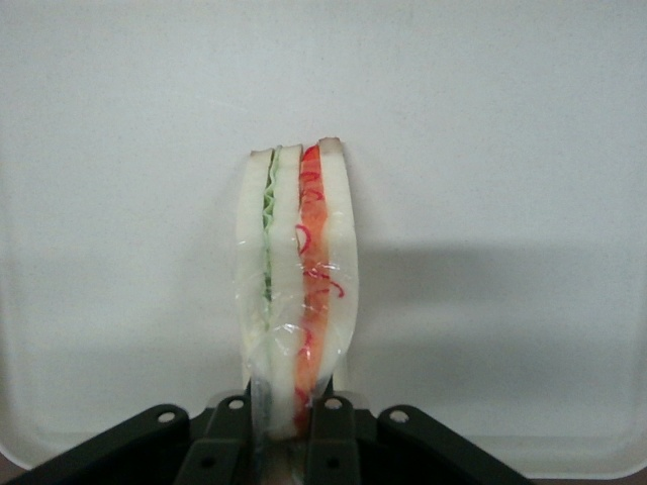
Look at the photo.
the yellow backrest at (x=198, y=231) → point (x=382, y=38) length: no yellow backrest in this image
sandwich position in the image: (x=299, y=282)
